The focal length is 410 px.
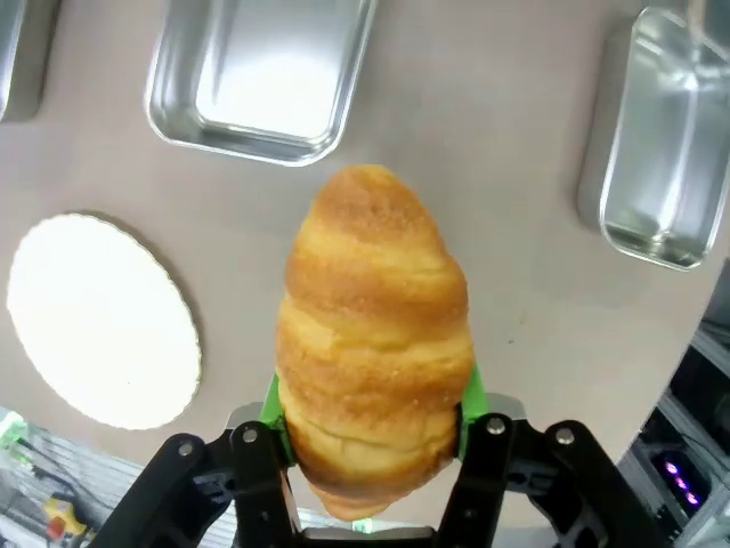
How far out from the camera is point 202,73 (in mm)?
253

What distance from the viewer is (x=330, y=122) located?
27.0 cm

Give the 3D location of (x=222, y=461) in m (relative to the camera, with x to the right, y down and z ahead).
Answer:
(-0.037, 0.046, 0.095)

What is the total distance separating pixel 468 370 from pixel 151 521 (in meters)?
0.088

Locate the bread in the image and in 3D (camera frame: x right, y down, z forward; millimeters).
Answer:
(375, 344), at (2, 15, 98)

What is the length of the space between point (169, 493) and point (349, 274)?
6.9 centimetres

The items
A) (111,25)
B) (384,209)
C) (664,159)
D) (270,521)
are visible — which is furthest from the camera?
(664,159)

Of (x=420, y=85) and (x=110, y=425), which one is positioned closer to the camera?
(x=420, y=85)

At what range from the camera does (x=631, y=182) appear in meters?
0.285

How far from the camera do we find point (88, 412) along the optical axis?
0.352m

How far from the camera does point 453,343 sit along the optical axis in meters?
0.104

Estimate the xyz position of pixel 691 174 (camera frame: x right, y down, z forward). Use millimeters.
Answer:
(284, -94, 270)

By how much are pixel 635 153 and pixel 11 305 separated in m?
0.597

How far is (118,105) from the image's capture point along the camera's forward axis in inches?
10.31

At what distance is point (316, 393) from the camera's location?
100mm

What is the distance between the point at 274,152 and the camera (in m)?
0.256

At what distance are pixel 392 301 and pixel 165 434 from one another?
386 mm

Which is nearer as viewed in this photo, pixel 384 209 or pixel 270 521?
pixel 270 521
